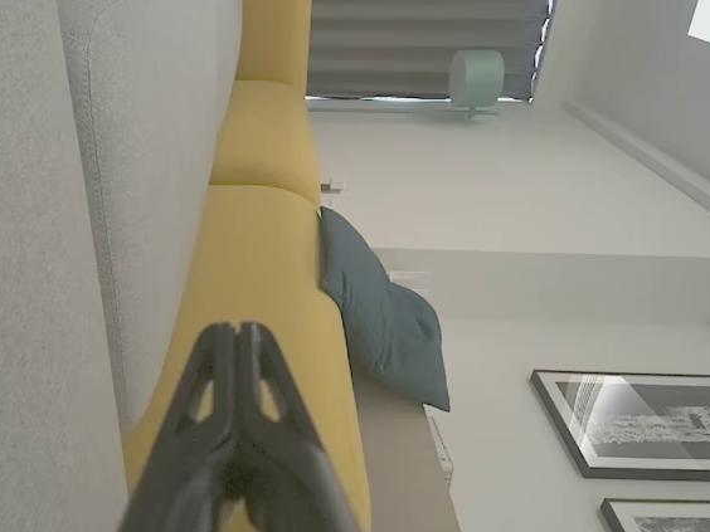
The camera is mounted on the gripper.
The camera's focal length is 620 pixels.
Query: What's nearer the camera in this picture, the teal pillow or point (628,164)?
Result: I'd say the teal pillow.
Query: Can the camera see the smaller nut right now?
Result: no
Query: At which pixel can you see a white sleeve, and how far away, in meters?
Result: I can't find the white sleeve in this picture.
